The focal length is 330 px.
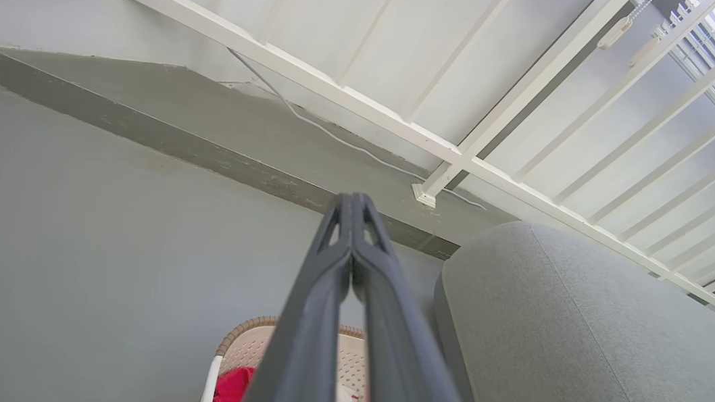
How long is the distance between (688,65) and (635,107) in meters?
0.148

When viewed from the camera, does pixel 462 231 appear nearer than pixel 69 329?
No

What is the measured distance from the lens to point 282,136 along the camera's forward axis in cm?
80.3

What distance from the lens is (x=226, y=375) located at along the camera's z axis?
43.5 cm

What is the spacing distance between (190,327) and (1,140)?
1.465 feet

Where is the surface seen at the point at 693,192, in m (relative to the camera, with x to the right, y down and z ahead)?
(1.081, -0.025, 1.060)

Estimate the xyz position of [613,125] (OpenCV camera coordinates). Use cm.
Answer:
(73.1, -21.6, 94.5)

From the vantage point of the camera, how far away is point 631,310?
0.525 metres

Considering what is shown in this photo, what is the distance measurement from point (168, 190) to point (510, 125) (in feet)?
3.215

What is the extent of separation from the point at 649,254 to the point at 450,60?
1145mm

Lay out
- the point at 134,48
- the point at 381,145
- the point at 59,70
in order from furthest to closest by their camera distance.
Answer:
the point at 381,145, the point at 134,48, the point at 59,70

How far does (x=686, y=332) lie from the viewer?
54.8 cm

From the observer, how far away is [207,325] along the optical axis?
0.493 metres

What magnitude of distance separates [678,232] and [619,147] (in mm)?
552

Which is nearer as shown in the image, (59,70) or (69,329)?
(69,329)

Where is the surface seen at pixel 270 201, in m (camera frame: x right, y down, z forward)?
(-0.197, 0.001, 0.735)

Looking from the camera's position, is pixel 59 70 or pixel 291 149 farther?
pixel 291 149

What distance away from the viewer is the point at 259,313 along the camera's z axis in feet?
1.811

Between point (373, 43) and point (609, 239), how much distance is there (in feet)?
3.440

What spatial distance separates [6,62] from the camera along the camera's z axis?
1.641 ft

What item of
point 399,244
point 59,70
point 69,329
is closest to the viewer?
point 69,329

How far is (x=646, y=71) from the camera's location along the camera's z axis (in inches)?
30.06

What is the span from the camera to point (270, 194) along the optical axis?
2.452 feet
